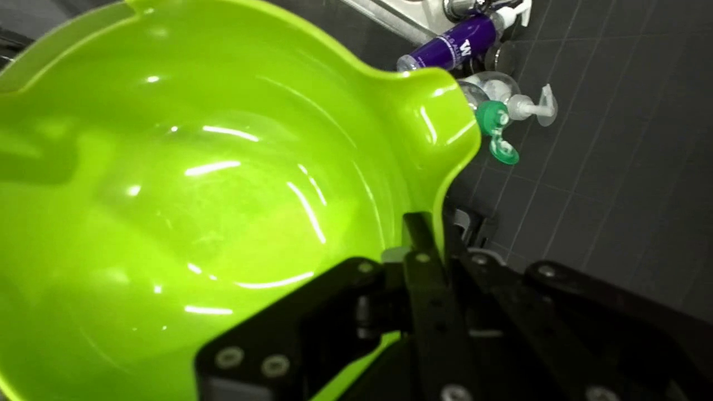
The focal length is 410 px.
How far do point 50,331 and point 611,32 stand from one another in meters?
0.598

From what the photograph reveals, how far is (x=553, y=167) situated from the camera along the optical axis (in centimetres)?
52.1

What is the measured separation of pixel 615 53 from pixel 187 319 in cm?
53.2

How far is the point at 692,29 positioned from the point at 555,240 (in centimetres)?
26.0

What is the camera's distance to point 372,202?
0.210 meters

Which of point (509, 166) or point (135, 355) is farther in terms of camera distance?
point (509, 166)

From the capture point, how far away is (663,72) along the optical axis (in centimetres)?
43.6

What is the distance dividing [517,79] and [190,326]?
545 millimetres

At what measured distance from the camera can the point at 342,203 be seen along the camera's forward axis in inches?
8.55

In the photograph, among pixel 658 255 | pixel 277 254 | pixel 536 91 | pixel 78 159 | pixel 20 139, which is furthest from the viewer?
pixel 536 91

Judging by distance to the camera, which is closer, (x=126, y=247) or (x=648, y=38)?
(x=126, y=247)

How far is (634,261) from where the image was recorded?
16.69 inches

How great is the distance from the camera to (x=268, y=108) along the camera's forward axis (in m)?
0.200

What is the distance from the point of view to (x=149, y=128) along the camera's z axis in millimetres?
200

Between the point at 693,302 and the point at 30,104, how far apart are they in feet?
1.658

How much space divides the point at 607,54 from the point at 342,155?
44.4 cm

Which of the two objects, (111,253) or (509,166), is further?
(509,166)

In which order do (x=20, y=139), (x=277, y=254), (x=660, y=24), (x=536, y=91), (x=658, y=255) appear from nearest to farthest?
(x=20, y=139) < (x=277, y=254) < (x=658, y=255) < (x=660, y=24) < (x=536, y=91)

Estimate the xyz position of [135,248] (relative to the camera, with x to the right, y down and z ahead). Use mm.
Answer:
(-110, 24, 203)

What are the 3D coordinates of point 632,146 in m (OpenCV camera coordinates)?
(0.303, -0.059, 0.449)

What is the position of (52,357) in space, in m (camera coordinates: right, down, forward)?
(-0.128, 0.066, 0.171)

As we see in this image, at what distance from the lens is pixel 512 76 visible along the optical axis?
590 mm

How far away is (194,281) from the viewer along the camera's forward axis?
0.213m
